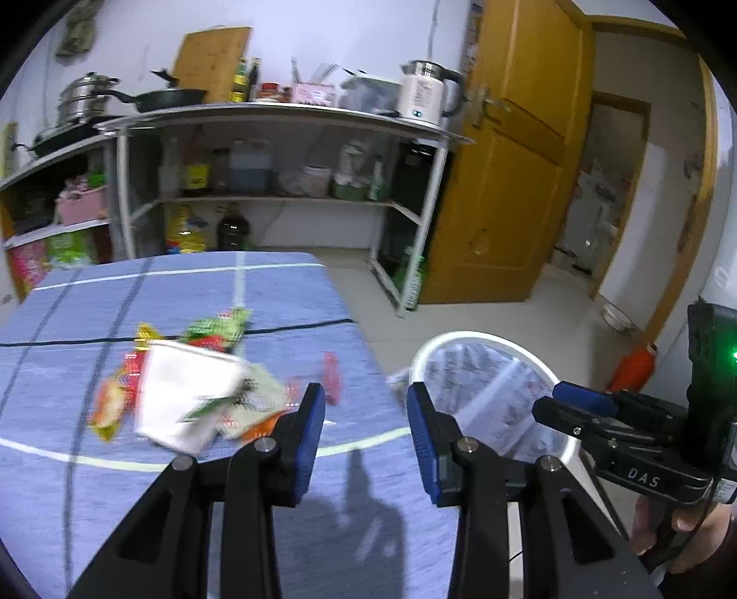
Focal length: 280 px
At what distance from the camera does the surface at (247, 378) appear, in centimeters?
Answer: Approx. 22.5 cm.
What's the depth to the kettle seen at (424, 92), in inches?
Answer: Approx. 25.2 in.
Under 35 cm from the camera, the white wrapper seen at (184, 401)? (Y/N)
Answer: Y.
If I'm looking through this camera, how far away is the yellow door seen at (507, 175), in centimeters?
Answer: Approx. 97.2 cm.
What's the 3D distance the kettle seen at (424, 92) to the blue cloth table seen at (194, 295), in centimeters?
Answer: Approx. 82.1 cm.
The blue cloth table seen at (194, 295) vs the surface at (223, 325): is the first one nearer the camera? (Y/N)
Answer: N.
